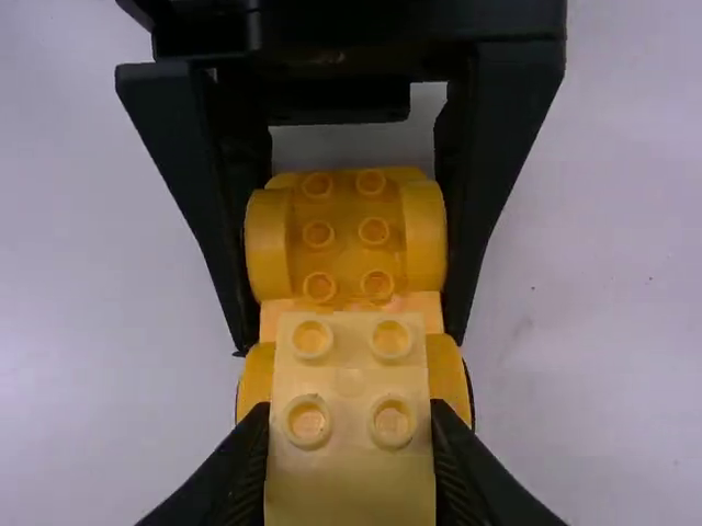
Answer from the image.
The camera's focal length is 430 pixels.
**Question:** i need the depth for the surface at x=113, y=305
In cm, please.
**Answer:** 14.9cm.

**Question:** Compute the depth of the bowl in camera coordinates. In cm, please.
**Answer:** Not in frame.

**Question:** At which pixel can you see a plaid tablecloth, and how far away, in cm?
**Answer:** Plaid tablecloth not visible.

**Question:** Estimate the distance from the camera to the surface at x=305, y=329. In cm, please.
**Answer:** 9.4cm.

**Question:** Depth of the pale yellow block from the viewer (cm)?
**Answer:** 8.9cm.

